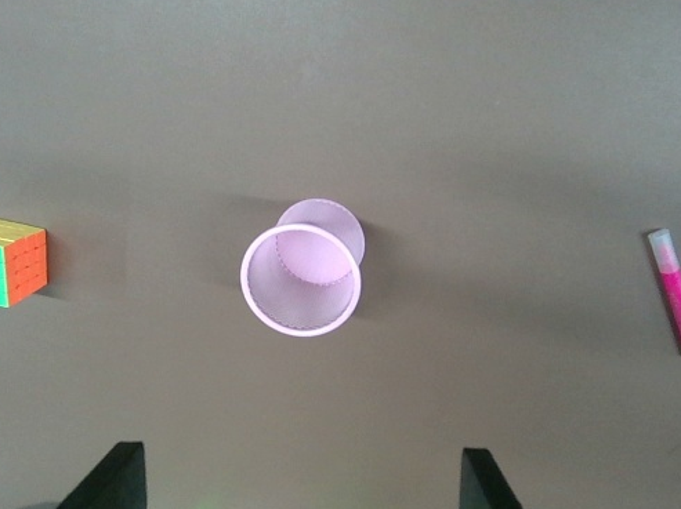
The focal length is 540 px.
### What depth would a depth sensor at the camera report for the surface at [108, 384]?
0.563 m

### What depth would a depth sensor at the camera report for the surface at [225, 28]?
0.438 m

### What depth would a depth sensor at the camera report for the surface at [680, 264]?
0.453 m

### What depth would a depth sensor at the camera report for the surface at [584, 14]?
0.405 m

